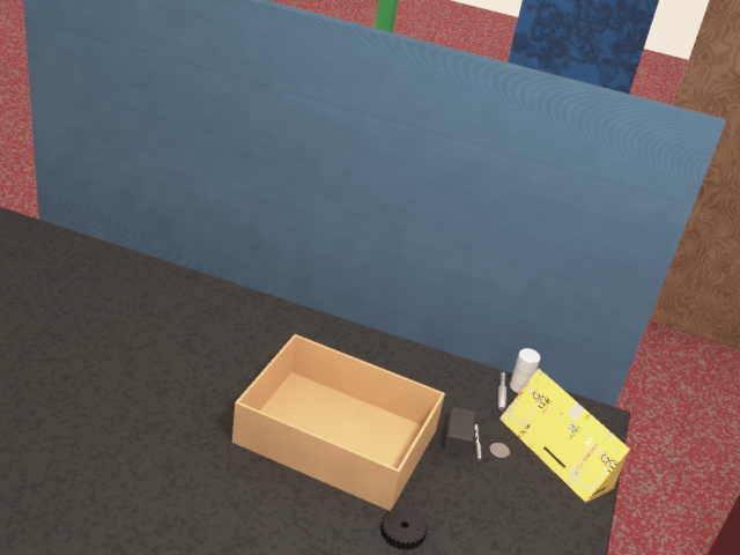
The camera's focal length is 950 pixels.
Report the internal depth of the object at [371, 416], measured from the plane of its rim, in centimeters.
6.0 cm
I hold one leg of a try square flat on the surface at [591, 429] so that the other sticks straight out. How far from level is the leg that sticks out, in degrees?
35 degrees
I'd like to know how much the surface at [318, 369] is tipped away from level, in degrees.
90 degrees
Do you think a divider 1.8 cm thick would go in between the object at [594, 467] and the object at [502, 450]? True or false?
true
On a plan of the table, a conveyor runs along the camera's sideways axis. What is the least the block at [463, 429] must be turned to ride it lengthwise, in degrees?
81 degrees
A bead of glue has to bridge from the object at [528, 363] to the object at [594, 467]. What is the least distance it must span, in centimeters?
2.5 cm
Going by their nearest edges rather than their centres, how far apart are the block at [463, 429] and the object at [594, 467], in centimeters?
4.3 cm
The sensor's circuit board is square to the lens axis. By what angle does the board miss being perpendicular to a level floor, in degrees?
35 degrees
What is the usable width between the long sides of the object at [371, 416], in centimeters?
14.2 cm
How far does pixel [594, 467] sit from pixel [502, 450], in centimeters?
11.3 cm
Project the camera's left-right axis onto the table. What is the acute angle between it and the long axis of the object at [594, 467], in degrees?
56 degrees
